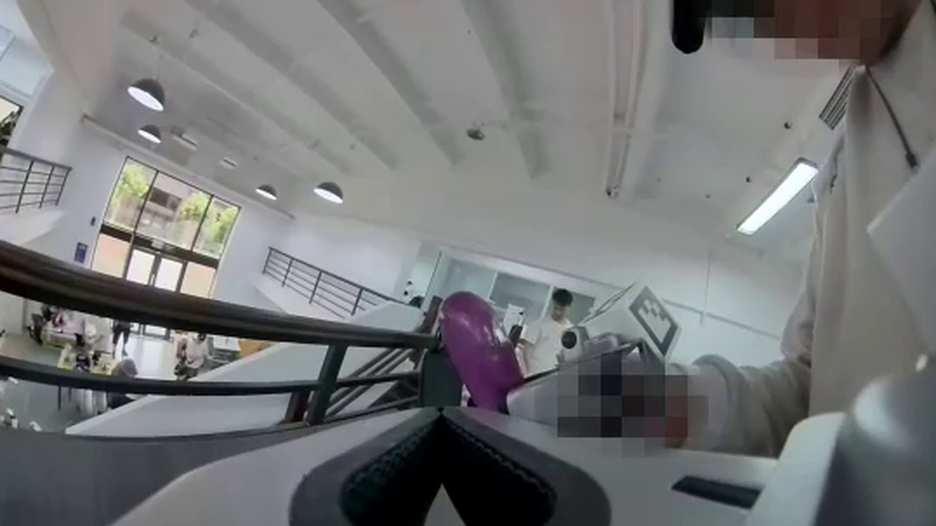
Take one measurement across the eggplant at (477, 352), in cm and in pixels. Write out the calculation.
Real size ≈ 4.0 cm
Edge pixels: (454, 365), (505, 339)
Apparent size = sqrt((505 - 454)^2 + (365 - 339)^2) = 57 px
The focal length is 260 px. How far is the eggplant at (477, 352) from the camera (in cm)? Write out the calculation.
Depth = focal length * real size / apparent size = 260 * 4.0 / 57 = 18.2 cm
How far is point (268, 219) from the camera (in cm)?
620.4
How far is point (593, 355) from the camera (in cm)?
20.4
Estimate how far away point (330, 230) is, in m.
5.78
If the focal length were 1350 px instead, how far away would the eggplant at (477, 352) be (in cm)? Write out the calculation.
Depth = focal length * real size / apparent size = 1350 * 4.0 / 57 = 94.7 cm
